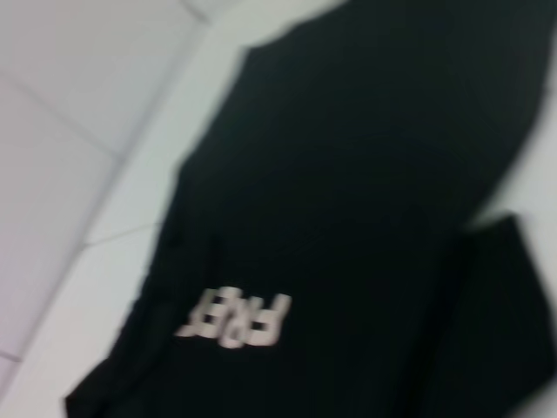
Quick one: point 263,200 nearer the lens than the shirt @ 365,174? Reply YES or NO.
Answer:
NO
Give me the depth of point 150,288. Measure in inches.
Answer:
24.6 inches or so.
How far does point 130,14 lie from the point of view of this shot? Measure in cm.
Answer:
That's 104.4 centimeters.
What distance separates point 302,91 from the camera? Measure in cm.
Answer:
66.1 centimeters or so.
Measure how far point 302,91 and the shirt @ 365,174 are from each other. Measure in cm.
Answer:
The distance is about 22.6 centimeters.
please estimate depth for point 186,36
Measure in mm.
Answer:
1134 millimeters from the camera.
